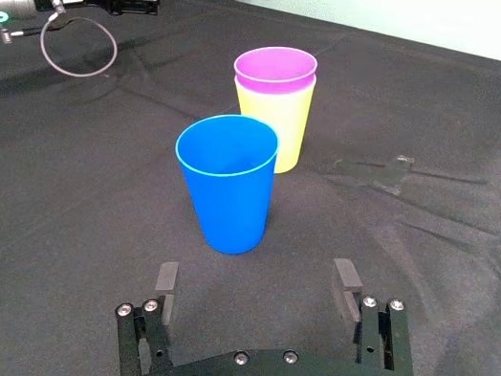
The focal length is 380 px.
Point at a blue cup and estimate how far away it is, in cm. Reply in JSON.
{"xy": [228, 180], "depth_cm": 20.7}
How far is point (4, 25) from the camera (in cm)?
41.3
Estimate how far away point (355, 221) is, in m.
0.281
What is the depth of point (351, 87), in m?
0.446
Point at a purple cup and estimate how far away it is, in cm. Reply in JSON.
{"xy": [275, 69], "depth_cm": 32.2}
